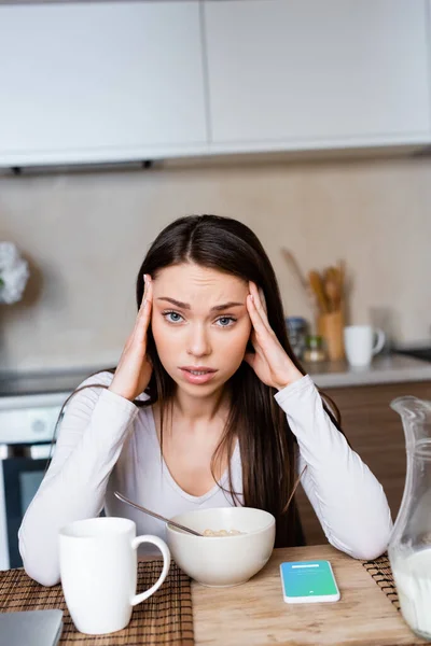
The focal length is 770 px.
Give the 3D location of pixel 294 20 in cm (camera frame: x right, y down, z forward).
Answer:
(25, -95, 243)

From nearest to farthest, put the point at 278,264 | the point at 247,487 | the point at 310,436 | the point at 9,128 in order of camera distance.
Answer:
the point at 310,436 → the point at 247,487 → the point at 9,128 → the point at 278,264

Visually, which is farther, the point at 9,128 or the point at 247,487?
the point at 9,128

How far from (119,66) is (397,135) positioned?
912mm

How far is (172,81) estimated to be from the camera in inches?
94.7

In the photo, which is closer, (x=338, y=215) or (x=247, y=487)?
(x=247, y=487)

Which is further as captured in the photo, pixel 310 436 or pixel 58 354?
pixel 58 354

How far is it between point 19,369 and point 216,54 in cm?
125

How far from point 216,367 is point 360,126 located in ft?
4.97

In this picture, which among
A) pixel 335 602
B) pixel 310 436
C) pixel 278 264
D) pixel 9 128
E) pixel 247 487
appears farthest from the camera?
pixel 278 264

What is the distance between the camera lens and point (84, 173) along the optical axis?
8.96ft

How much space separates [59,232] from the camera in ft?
8.93

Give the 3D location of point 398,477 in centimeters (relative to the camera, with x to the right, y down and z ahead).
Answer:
(55, 47, 233)

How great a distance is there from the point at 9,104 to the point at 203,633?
6.40ft

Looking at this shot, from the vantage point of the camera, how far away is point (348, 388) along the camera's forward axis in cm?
231

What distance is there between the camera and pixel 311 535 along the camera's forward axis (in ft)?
7.36

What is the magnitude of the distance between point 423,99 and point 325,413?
169cm

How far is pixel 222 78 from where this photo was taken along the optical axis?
242 centimetres

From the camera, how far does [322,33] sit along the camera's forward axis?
2.45 metres

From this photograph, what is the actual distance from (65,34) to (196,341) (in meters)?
1.55

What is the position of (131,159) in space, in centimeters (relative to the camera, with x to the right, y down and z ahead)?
(-26, -52, 244)

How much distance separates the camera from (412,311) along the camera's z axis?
9.39 feet

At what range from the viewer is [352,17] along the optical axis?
2.46 meters
